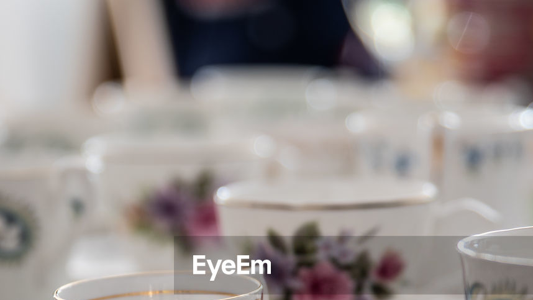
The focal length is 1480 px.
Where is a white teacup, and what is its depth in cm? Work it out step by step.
Pixel: (343, 254)
Edge pixels: (240, 252), (492, 223)
Size in pixels = sqrt((492 - 240)**2 + (252 - 223)**2) = 254 px
Real size ~ 10.8 cm
Depth = focal length * real size / size in pixels = 1480 * 10.8 / 254 = 62.9 cm
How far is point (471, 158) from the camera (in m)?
0.760
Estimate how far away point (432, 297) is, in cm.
71.2
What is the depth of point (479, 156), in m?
0.759
